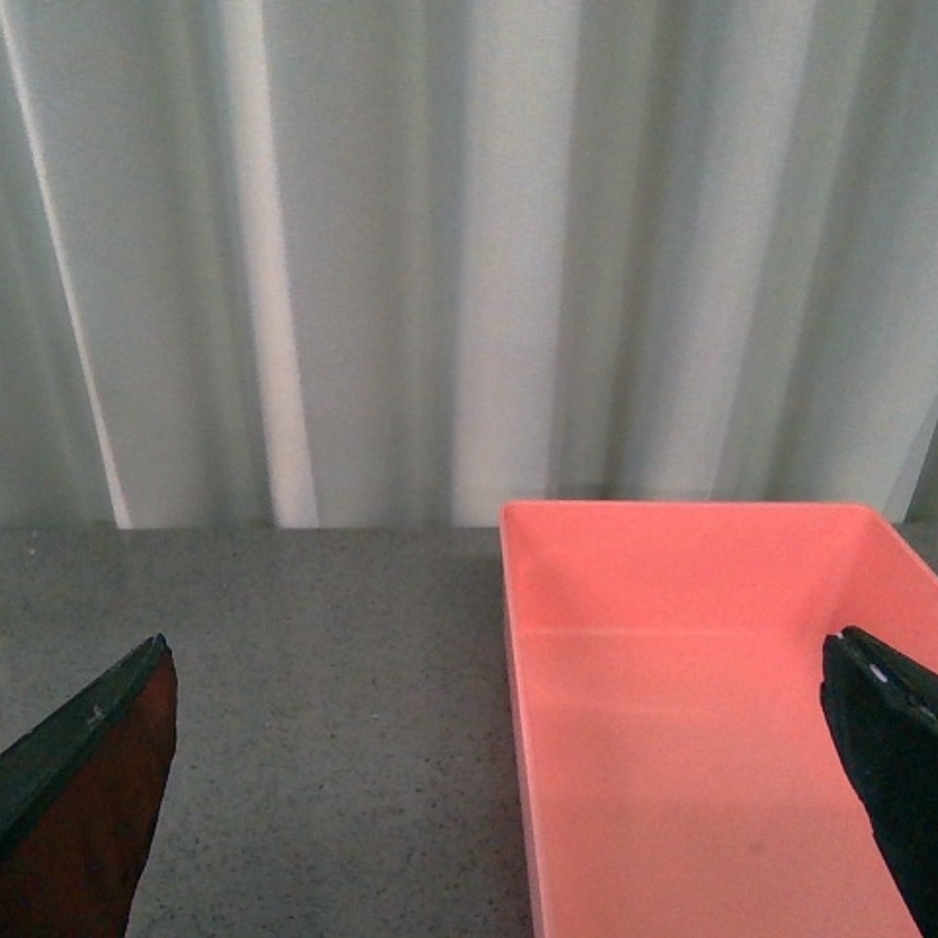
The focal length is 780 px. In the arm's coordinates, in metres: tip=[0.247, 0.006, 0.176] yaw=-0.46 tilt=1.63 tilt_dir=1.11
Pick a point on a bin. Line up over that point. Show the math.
Bin: at (694, 706)
Spot straight below the gripper: below the picture
Error right in the picture ~ 0.161 m
Error up in the picture ~ 0.299 m
Picture right, in the arm's axes = (cos(yaw), sin(yaw)) = (cos(-0.46), sin(-0.46)) = (0.896, -0.444)
Picture up, in the arm's axes = (-sin(yaw), cos(yaw)) = (0.444, 0.896)
Move = error right * picture right + error up * picture up = 0.161 * (0.896, -0.444) + 0.299 * (0.444, 0.896) = (0.277, 0.196) m
Target = tip + move = (0.247, 0.006) + (0.277, 0.196) = (0.524, 0.202) m
Length of the move = sqrt(0.277**2 + 0.196**2) = 0.339 m
Lined up to begin with (within 0.02 m)? 0.339 >= 0.02, so no
